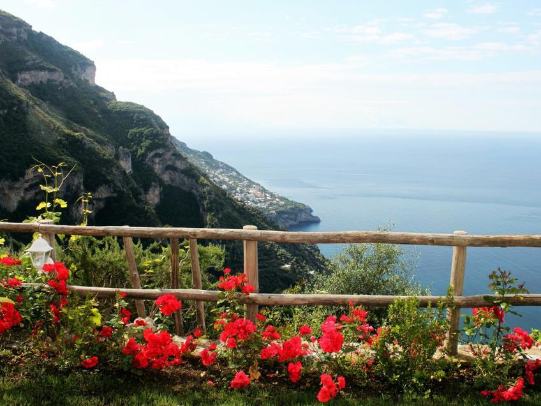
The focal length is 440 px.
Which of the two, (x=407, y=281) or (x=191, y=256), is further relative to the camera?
(x=407, y=281)

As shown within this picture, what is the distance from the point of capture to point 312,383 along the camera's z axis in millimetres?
3744

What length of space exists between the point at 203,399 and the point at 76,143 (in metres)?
68.2

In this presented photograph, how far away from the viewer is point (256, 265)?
4.41 meters

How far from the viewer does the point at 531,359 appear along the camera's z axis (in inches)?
151

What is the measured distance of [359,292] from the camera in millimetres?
10444

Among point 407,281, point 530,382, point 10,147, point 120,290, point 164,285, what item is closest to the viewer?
point 530,382

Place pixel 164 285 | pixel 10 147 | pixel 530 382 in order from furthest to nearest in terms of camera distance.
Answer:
pixel 10 147 → pixel 164 285 → pixel 530 382

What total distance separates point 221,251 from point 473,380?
370 cm

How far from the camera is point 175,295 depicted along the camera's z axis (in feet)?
14.2

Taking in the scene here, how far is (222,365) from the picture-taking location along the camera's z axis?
156 inches

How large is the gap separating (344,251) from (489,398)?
7.98m

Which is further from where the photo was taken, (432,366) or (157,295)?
(157,295)

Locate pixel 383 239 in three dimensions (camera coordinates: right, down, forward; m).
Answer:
(1.04, 0.34, 3.99)

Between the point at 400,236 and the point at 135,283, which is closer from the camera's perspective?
the point at 400,236

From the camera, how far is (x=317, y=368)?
3848mm

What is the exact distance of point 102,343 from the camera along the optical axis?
3.82 m

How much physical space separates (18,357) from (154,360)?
4.42ft

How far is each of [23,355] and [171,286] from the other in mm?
1464

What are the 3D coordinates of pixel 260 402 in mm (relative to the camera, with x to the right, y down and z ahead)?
(-77, 1574, 3466)

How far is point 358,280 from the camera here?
10.6 metres

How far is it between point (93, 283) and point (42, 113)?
2754 inches

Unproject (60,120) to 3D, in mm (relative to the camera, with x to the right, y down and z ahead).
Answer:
(-33297, -13024, 71072)
